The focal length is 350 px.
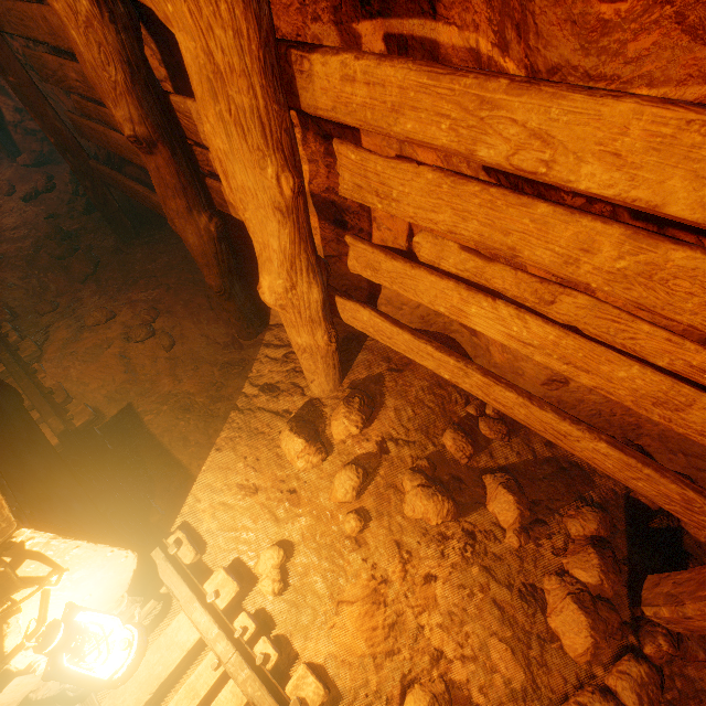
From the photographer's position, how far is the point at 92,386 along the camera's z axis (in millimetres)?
3402

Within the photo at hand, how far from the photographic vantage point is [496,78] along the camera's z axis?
1.01 m

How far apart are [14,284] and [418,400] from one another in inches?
201

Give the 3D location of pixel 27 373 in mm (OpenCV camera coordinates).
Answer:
(-3145, 197, 3406)

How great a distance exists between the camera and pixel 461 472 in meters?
2.75

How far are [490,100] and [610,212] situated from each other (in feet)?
2.50

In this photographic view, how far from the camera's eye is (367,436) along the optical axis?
2881 mm

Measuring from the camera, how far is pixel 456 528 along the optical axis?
2.45m

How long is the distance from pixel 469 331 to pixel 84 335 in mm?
3870

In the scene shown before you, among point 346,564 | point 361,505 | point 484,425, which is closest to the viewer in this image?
point 346,564

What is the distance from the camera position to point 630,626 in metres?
2.01

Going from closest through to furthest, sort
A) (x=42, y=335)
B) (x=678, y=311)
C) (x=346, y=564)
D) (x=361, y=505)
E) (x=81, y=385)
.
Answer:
(x=678, y=311) < (x=346, y=564) < (x=361, y=505) < (x=81, y=385) < (x=42, y=335)

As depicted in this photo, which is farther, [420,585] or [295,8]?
[420,585]

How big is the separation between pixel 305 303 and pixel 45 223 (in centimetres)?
542

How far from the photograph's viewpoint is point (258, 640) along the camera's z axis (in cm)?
227

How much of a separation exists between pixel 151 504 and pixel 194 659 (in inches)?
40.5

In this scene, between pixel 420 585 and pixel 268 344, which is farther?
pixel 268 344

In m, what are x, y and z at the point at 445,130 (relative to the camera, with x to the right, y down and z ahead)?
(0.31, -0.74, 1.18)

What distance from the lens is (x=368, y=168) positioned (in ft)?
4.98

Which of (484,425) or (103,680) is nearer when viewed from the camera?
(103,680)

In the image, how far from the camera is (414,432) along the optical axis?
2.89 meters

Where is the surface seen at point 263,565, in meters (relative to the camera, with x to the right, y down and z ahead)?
(-0.62, 1.46, 2.42)

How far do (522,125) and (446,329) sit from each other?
7.39 feet
